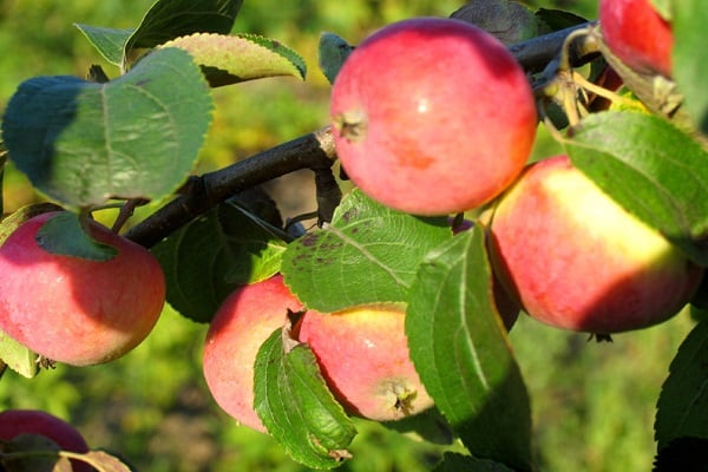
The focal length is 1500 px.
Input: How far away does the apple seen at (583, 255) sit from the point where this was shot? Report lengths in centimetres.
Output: 42.9
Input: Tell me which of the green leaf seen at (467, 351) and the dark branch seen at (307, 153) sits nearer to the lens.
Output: green leaf
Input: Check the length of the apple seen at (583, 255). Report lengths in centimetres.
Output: 6.1
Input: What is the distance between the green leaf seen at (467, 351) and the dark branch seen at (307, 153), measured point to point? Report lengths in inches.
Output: 5.0
